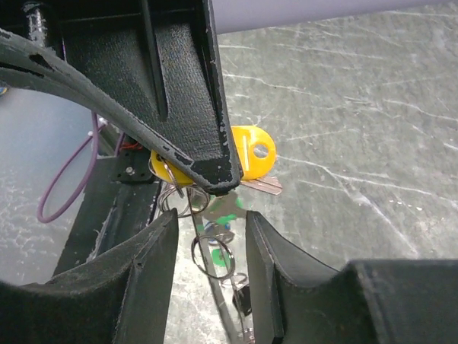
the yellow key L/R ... Right.
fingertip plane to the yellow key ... 1.5 cm.
